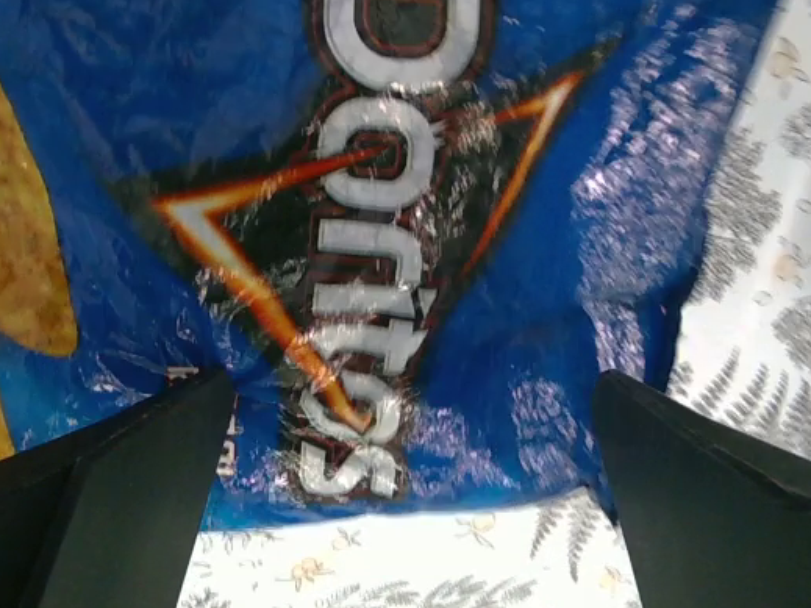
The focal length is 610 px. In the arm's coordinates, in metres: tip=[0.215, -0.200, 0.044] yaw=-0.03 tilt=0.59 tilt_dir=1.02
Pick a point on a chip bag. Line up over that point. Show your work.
Chip bag: at (377, 171)
Where the gripper would land: (402, 375)
Error right in the picture ≈ -0.006 m
Error up in the picture ≈ 0.052 m
Picture right, in the arm's axes = (cos(yaw), sin(yaw)) = (cos(-0.03), sin(-0.03)) = (1.000, -0.030)
Picture up, in the arm's axes = (-sin(yaw), cos(yaw)) = (0.030, 1.000)
Move = error right * picture right + error up * picture up = -0.006 * (1.000, -0.030) + 0.052 * (0.030, 1.000) = (-0.004, 0.052) m
Target = tip + move = (0.215, -0.200) + (-0.004, 0.052) = (0.211, -0.148) m
Distance to move = sqrt((-0.004)^2 + 0.052^2) = 0.052 m
Lined up before the move (within 0.02 m)? 0.052 >= 0.02, so no
